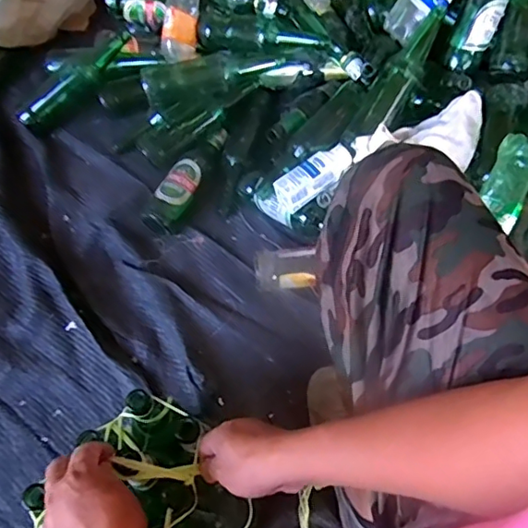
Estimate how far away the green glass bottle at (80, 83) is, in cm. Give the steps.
Edges: (25, 126), (129, 34)
Physical size ≈ 27.1 cm
Size in the image = sqrt((129 - 25)^2 + (126 - 34)^2) = 139 px
Focal length ≈ 550 px
Distance from the camera = focal length * physical size / size in the image = 550 * 27.1 / 139 = 107.2 cm
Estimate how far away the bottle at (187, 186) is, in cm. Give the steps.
Edges: (222, 128), (158, 233)
Physical size ≈ 22.6 cm
Size in the image = sqrt((222 - 158)^2 + (233 - 128)^2) = 123 px
Distance from the camera = focal length * physical size / size in the image = 550 * 22.6 / 123 = 101.1 cm
